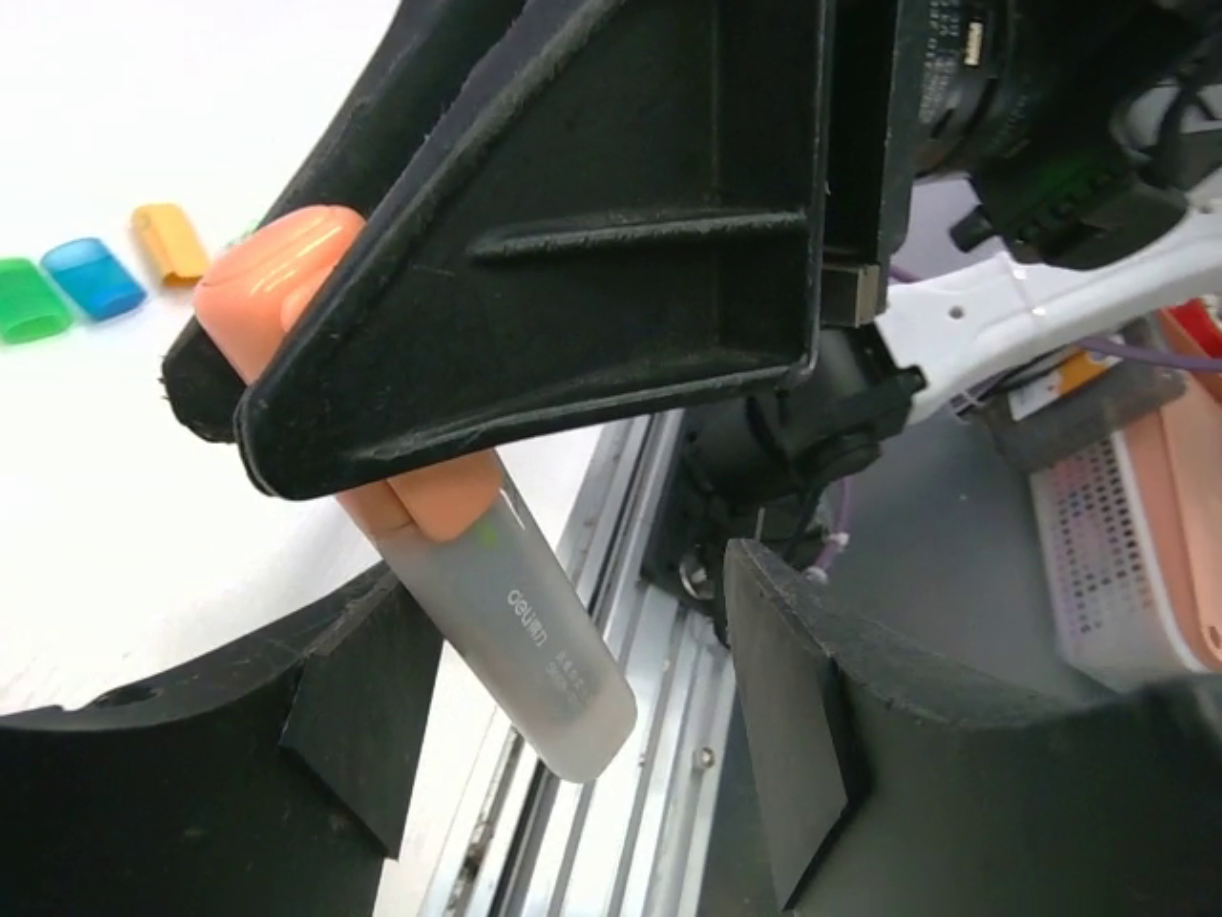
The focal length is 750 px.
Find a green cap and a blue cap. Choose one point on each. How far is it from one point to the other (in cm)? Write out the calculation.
Green cap: at (35, 314), depth ~ 29.7 cm
Blue cap: at (83, 266), depth ~ 31.5 cm
Difference in the image plane ~ 2.5 cm
Depth difference = 31.5 - 29.7 = 1.8 cm
Total distance = sqrt(difference in the image plane**2 + depth difference**2) = sqrt(2.5**2 + 1.8**2) = 3.1 cm
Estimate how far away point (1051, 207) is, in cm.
20.1
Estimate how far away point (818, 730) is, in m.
0.09
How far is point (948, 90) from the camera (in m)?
0.15
